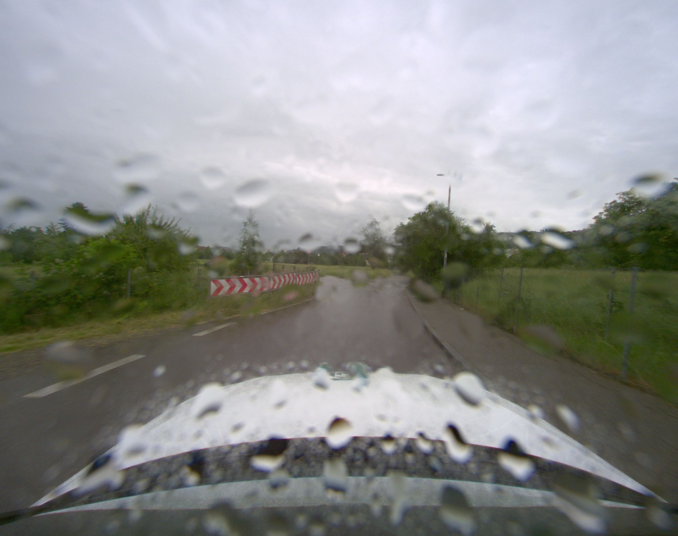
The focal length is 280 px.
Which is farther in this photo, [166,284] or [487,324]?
[166,284]

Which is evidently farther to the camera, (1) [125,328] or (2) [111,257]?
(2) [111,257]

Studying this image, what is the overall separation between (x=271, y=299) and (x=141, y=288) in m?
4.32

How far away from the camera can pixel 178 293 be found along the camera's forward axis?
933 cm

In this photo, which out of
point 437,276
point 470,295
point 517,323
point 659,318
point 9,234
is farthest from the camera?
point 9,234

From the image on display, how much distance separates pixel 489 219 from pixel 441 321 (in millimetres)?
13472

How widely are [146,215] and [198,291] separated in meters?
19.9

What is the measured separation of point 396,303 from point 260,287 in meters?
5.67

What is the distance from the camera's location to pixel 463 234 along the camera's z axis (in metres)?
17.9

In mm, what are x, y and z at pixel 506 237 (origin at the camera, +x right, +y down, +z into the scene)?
(11035, -1979, 18520)

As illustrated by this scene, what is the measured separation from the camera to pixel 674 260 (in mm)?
6758

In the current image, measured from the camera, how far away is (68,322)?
6.85 meters

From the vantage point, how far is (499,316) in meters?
7.42

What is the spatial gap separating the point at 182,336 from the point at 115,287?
7.65 feet

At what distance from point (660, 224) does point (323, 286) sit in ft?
45.7

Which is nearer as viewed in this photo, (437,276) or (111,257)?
(111,257)

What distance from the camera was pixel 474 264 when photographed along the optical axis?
19.8 meters

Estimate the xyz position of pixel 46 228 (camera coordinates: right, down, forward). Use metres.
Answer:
(-60.43, -8.13, 58.25)

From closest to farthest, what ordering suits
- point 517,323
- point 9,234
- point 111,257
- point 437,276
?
point 517,323 → point 111,257 → point 437,276 → point 9,234

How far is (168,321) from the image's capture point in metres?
7.55

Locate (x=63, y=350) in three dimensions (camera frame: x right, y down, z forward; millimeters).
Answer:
(-5116, 1512, 5259)

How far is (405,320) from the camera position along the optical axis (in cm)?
820

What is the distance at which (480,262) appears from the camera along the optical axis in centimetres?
1966
